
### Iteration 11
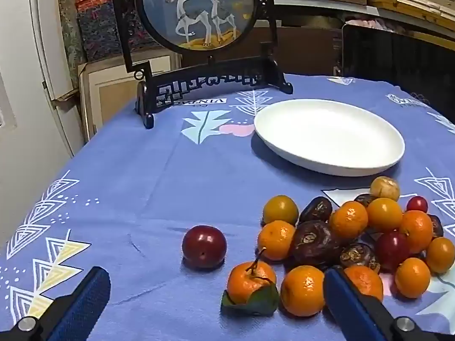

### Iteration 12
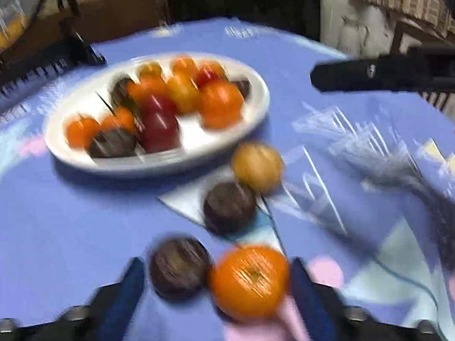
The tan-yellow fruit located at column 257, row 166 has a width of 0.044 meters.
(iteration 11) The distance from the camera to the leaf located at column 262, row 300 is 0.176 meters.
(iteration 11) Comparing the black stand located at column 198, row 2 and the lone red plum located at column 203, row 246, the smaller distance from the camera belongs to the lone red plum.
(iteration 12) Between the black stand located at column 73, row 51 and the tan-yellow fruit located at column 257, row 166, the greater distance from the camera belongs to the black stand.
